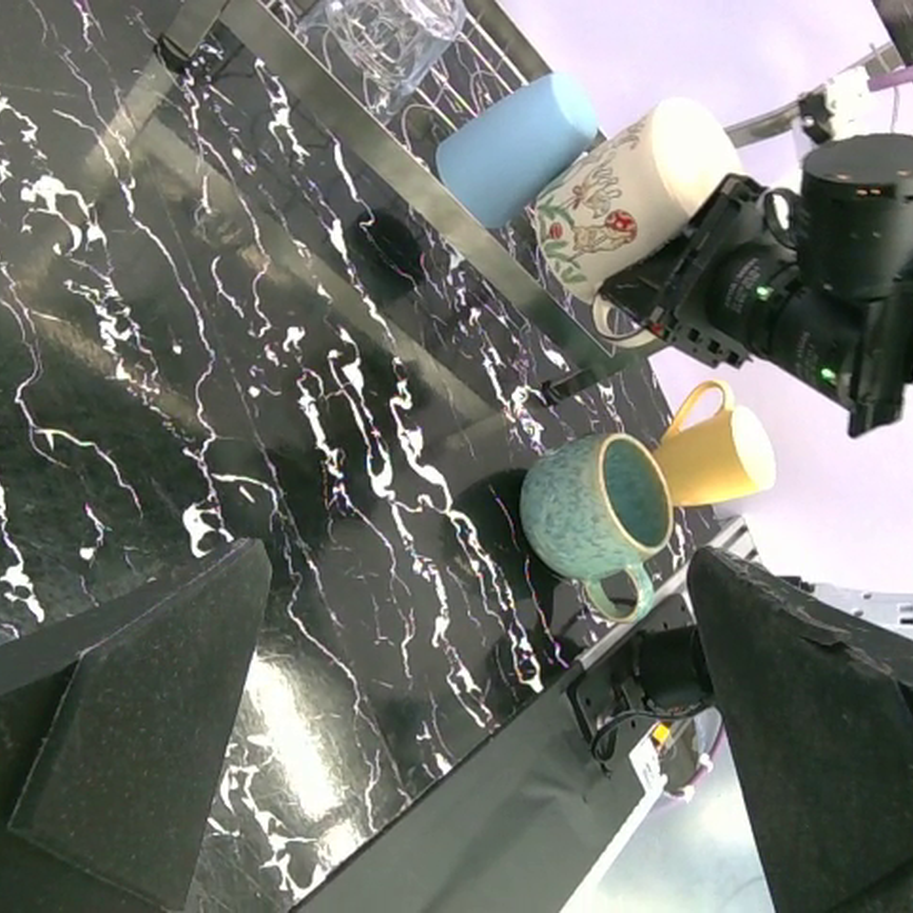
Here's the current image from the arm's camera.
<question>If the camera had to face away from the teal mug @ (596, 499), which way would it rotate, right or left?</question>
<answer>left</answer>
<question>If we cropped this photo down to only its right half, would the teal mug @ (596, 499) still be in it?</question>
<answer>yes</answer>
